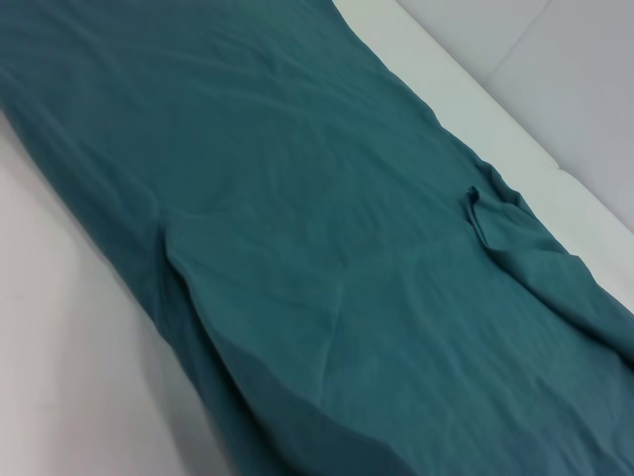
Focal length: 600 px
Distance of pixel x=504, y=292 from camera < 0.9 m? Yes.
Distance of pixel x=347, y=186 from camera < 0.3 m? No.
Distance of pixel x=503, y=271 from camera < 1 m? Yes.
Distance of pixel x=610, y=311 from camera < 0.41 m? No.
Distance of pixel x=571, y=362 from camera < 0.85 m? Yes.
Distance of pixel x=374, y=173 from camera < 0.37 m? No.
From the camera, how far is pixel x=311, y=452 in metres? 0.256 m.
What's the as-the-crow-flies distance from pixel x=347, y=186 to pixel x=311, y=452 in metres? 0.239 m.
